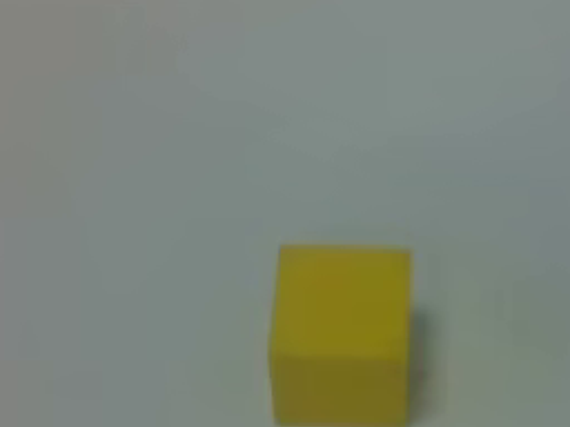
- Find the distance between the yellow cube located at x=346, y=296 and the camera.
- The depth of the yellow cube located at x=346, y=296 is 39.1 cm.
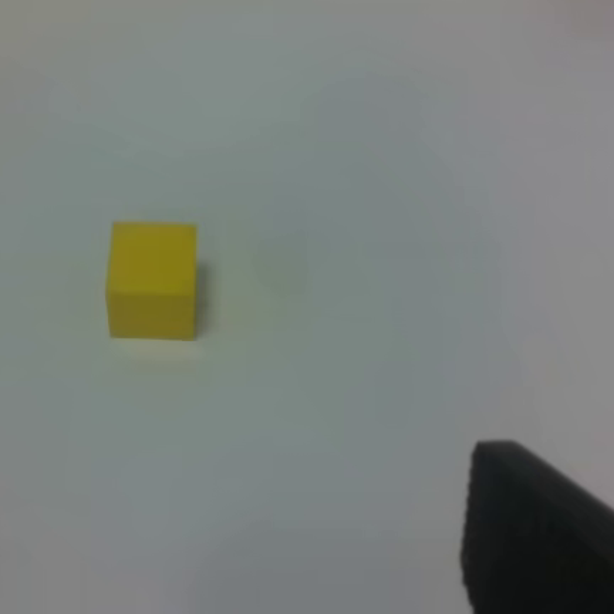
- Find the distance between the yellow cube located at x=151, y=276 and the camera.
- The depth of the yellow cube located at x=151, y=276 is 38.4 cm.
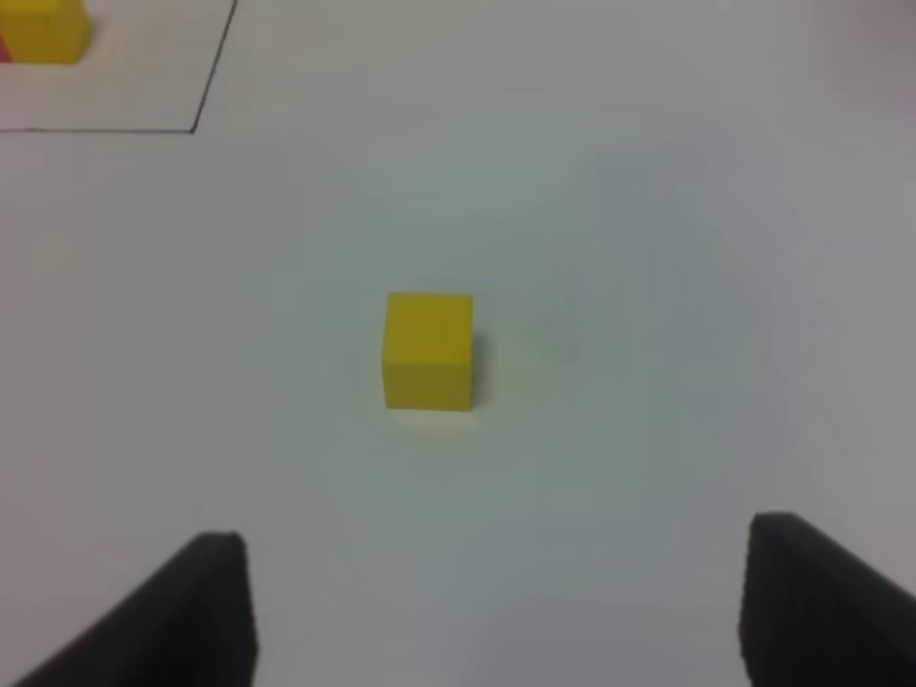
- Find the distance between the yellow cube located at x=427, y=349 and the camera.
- The depth of the yellow cube located at x=427, y=349 is 38.3 cm.
